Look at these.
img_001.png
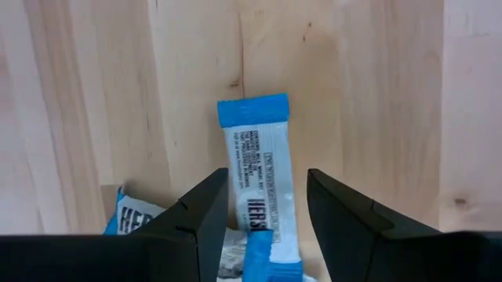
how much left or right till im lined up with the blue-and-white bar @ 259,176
0.6 cm to the left.

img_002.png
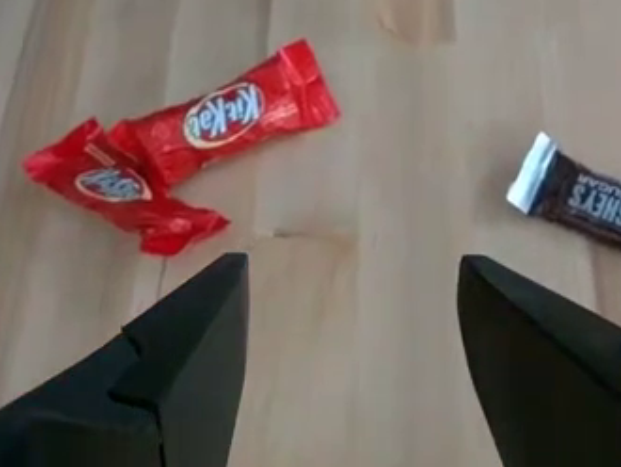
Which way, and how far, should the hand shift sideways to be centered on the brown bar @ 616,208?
10.3 cm to the right.

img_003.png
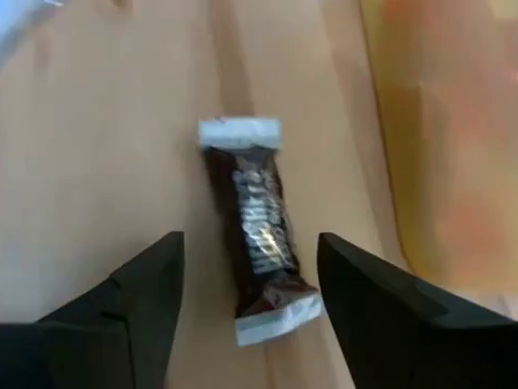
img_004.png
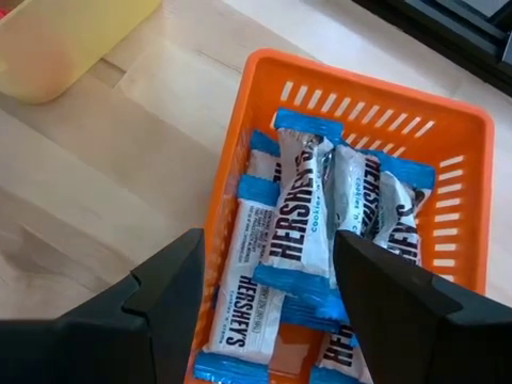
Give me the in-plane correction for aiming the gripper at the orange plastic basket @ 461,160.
9.0 cm to the right and 1.2 cm up.

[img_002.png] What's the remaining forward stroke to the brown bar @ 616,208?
11.5 cm.

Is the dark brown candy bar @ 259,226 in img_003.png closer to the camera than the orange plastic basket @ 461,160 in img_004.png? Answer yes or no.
Yes.

